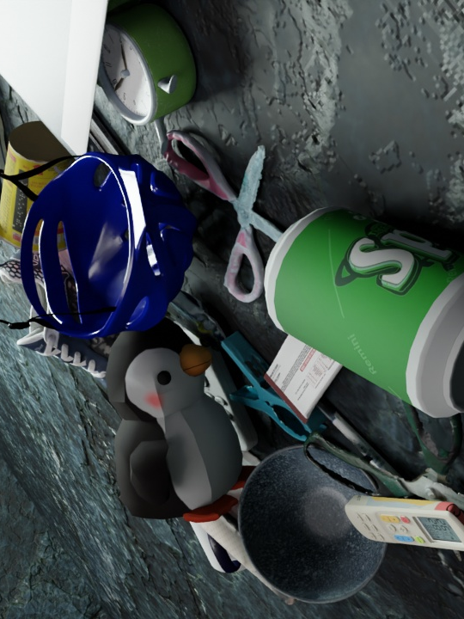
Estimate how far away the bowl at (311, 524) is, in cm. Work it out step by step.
Edges: (311, 447), (311, 603)
Real span across the view ≈ 14.1 cm
Apparent span = 603 - 447 = 156 px
Focal length ≈ 790 px
Depth = focal length · real span / apparent span = 790 · 14.1 / 156 = 71.4 cm
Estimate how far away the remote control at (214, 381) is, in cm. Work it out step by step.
Edges: (190, 330), (246, 452)
Real span across the view ≈ 14.2 cm
Apparent span = √((246 - 190)² + (452 - 330)²) = 134 px
Depth = focal length · real span / apparent span = 790 · 14.2 / 134 = 83.7 cm
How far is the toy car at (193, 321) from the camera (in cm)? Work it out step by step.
Edges: (172, 300), (222, 341)
Real span across the view ≈ 6.2 cm
Apparent span = √((222 - 172)² + (341 - 300)²) = 65 px
Depth = focal length · real span / apparent span = 790 · 6.2 / 65 = 75.4 cm
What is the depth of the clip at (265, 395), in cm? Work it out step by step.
Edges: (227, 337), (322, 432)
Real span across the view ≈ 12.3 cm
Apparent span = √((322 - 227)² + (432 - 337)²) = 134 px
Depth = focal length · real span / apparent span = 790 · 12.3 / 134 = 72.5 cm
